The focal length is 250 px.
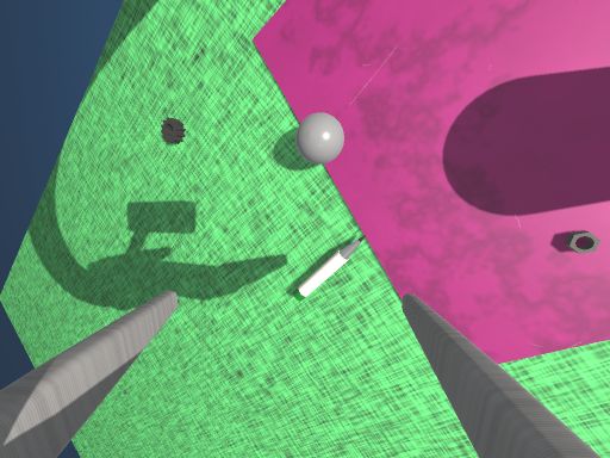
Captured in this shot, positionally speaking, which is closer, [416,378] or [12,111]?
[416,378]

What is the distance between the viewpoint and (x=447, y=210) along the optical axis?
0.645ft

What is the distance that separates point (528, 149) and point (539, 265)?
80mm

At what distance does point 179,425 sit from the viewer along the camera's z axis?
1.274ft

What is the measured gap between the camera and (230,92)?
0.263 meters

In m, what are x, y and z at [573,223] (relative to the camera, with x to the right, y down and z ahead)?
(0.177, -0.004, 0.168)

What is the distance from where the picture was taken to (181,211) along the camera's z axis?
1.044ft

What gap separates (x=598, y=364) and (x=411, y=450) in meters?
0.167

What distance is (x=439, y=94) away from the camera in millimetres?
188

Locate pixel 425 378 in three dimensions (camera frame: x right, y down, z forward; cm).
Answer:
(10.7, 13.2, 22.5)

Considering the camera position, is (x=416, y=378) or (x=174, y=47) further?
(x=174, y=47)

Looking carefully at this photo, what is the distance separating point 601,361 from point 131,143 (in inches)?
19.91

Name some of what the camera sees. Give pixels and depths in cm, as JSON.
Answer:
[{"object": "nut", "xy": [586, 248], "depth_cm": 16.3}, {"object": "ball", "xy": [319, 138], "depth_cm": 19.0}, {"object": "marker", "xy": [325, 270], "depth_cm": 23.3}, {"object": "gear", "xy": [169, 130], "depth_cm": 30.0}]

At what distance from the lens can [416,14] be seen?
0.186 m

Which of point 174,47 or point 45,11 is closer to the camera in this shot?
point 174,47

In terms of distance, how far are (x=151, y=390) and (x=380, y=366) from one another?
37.7 centimetres

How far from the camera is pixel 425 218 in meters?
0.204

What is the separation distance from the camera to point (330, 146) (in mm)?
194
